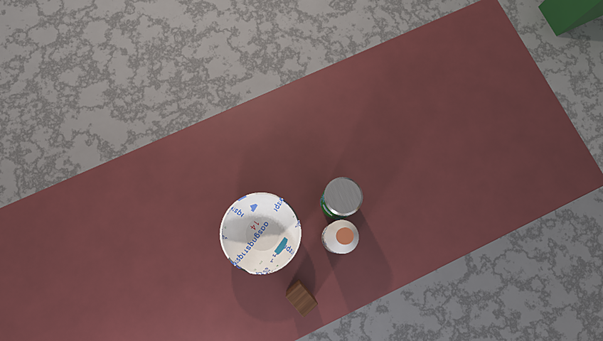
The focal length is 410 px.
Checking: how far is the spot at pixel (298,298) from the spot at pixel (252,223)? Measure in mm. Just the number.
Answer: 200
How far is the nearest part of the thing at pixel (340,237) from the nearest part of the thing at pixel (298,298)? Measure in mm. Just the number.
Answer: 83
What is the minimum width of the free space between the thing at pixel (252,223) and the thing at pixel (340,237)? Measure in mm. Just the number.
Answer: 45
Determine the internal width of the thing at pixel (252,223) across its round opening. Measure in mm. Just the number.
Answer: 152
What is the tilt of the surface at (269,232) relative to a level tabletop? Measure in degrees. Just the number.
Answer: 0
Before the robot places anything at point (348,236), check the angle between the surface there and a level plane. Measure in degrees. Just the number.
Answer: 0
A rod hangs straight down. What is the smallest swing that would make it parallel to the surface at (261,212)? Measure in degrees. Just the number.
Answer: 49
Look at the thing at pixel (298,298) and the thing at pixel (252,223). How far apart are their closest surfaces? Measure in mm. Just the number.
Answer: 40
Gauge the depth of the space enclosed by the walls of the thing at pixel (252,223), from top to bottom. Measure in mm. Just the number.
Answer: 59
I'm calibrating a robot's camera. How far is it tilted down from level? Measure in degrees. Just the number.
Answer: 79
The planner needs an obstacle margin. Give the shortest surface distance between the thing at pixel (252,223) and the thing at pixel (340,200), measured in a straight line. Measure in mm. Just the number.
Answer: 56
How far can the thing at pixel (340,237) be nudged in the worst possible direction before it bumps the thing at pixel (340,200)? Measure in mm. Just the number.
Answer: 7
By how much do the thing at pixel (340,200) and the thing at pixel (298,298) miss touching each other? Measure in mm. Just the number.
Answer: 142
